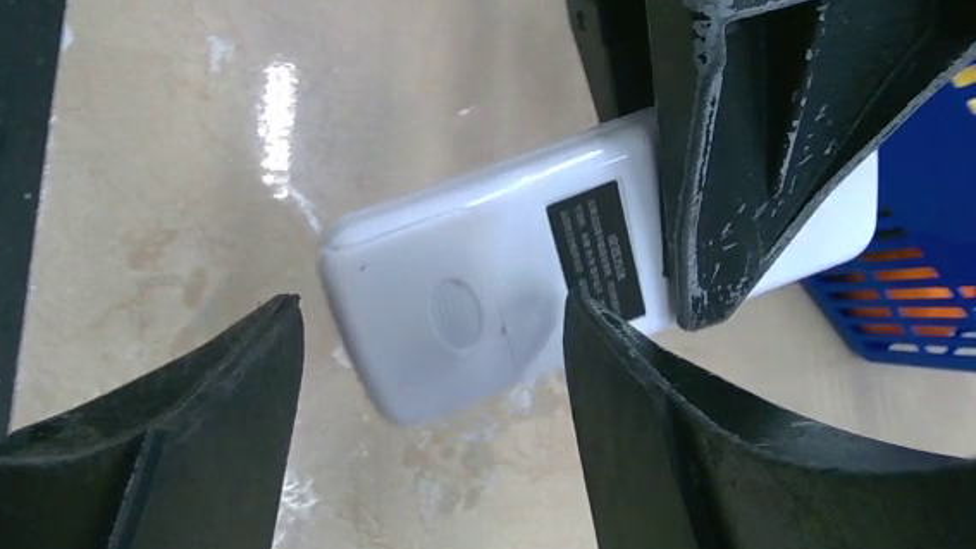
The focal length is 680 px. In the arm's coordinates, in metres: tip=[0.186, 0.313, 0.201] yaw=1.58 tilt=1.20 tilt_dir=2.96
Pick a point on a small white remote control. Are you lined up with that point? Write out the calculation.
Small white remote control: pixel (450, 277)
Spot straight below the gripper: (432, 308)
Error right in the picture ≈ 0.003 m
Error up in the picture ≈ 0.006 m
Picture right, in the arm's axes = (cos(yaw), sin(yaw)) = (cos(1.58), sin(1.58)) = (-0.009, 1.000)
Picture up, in the arm's axes = (-sin(yaw), cos(yaw)) = (-1.000, -0.009)
Move = error right × picture right + error up × picture up = 0.003 × (-0.009, 1.000) + 0.006 × (-1.000, -0.009) = (-0.006, 0.003) m
Goal = tip + move = (0.186, 0.313) + (-0.006, 0.003) = (0.180, 0.316) m
Length of the move = √((-0.006)² + 0.003²) = 0.007 m
Lined up (within 0.02 m)? 0.007 < 0.02, so yes
